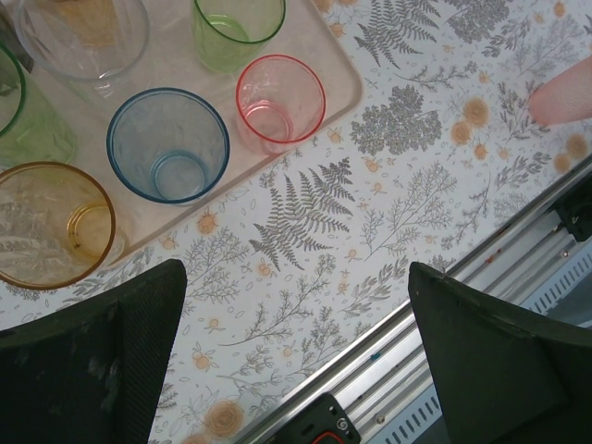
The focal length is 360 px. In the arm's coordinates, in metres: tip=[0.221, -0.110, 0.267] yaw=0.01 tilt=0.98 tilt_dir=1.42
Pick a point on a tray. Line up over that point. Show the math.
Tray: at (305, 37)
Going straight down, the gripper lands at: (241, 261)
Gap right in the picture ~ 0.071 m
Gap up in the picture ~ 0.268 m
Picture right, in the arm's axes = (cos(yaw), sin(yaw)) = (cos(0.01), sin(0.01)) = (1.000, 0.010)
Picture up, in the arm's axes = (-sin(yaw), cos(yaw)) = (-0.010, 1.000)
Move = gap right * picture right + gap up * picture up = 0.071 * (1.000, 0.010) + 0.268 * (-0.010, 1.000) = (0.068, 0.269) m
Target = tip + move = (0.221, -0.110) + (0.068, 0.269) = (0.289, 0.159) m
Distance to move = sqrt(0.068**2 + 0.269**2) = 0.277 m
Lined up already (within 0.02 m)? 0.277 >= 0.02, so no
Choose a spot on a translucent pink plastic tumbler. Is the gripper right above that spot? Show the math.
Translucent pink plastic tumbler: at (280, 92)
Going straight down, the gripper lands at: (241, 261)
Gap right in the picture ~ 0.035 m
Gap up in the picture ~ 0.180 m
Picture right, in the arm's axes = (cos(yaw), sin(yaw)) = (cos(0.01), sin(0.01)) = (1.000, 0.010)
Picture up, in the arm's axes = (-sin(yaw), cos(yaw)) = (-0.010, 1.000)
Move = gap right * picture right + gap up * picture up = 0.035 * (1.000, 0.010) + 0.180 * (-0.010, 1.000) = (0.033, 0.180) m
Target = tip + move = (0.221, -0.110) + (0.033, 0.180) = (0.254, 0.070) m
Distance to move = sqrt(0.033**2 + 0.180**2) = 0.183 m
Lined up (within 0.02 m)? 0.183 >= 0.02, so no
